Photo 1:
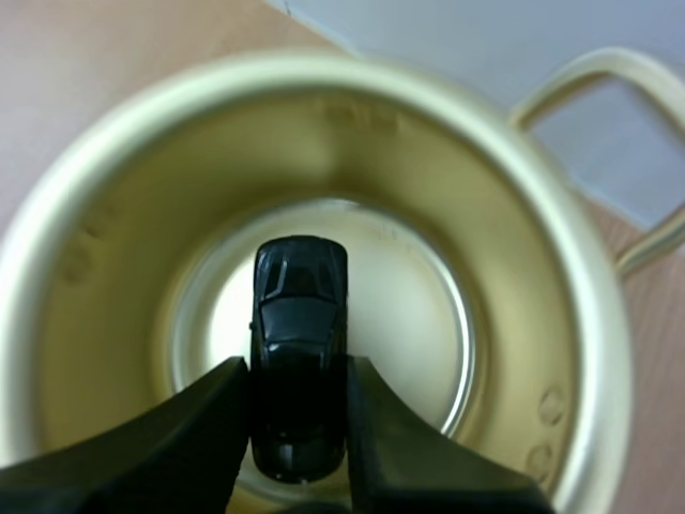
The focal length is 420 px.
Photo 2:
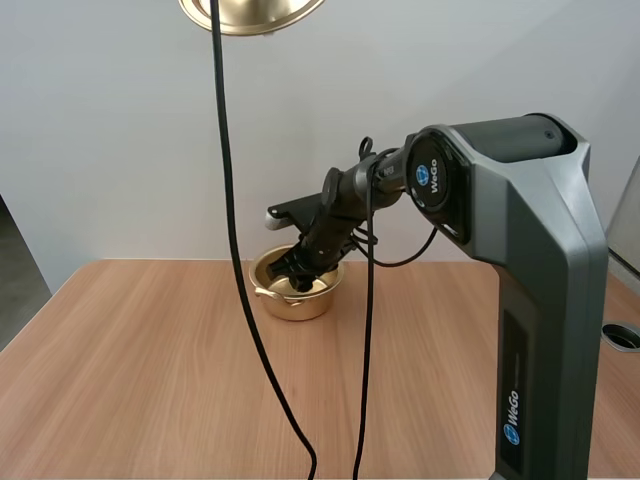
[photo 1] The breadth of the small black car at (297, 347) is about 2.5 centimeters.
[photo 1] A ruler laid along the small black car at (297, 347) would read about 6.7 centimeters.
